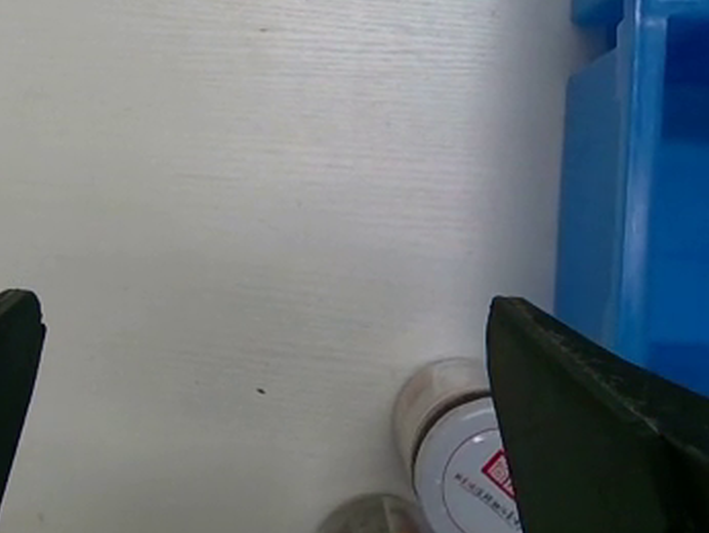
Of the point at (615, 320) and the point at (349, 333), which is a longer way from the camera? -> The point at (349, 333)
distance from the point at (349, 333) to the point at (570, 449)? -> 0.288 metres
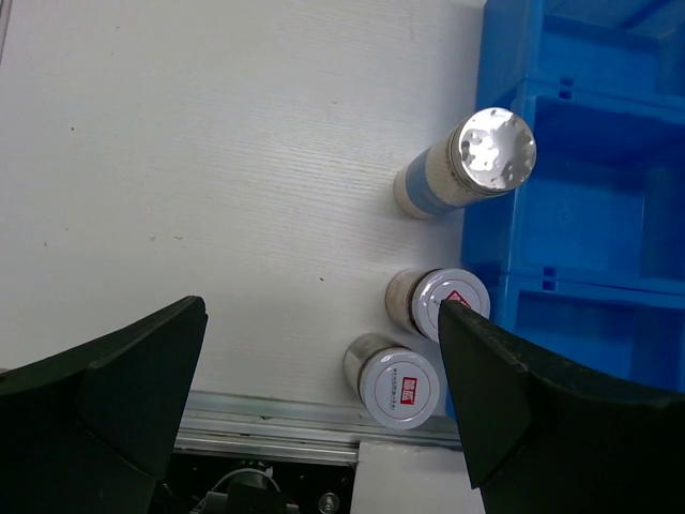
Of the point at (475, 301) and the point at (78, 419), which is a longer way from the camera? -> The point at (475, 301)
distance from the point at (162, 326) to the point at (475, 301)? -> 0.266 metres
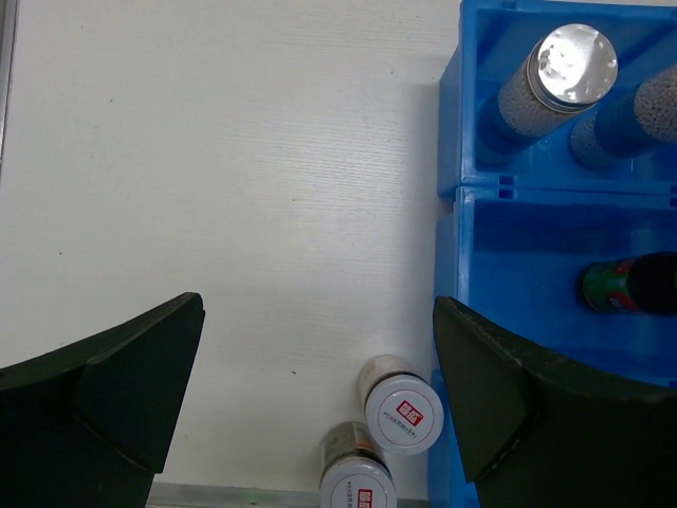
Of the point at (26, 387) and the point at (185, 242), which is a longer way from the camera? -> The point at (185, 242)
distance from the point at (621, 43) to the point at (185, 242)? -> 0.443 metres
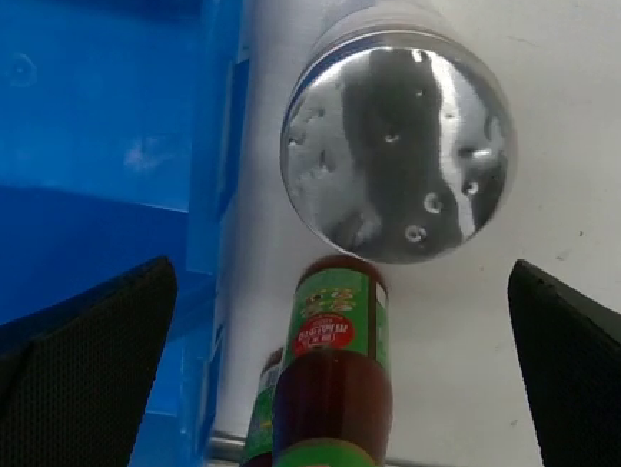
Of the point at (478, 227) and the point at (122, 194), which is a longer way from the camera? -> The point at (122, 194)
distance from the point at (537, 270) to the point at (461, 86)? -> 0.048 metres
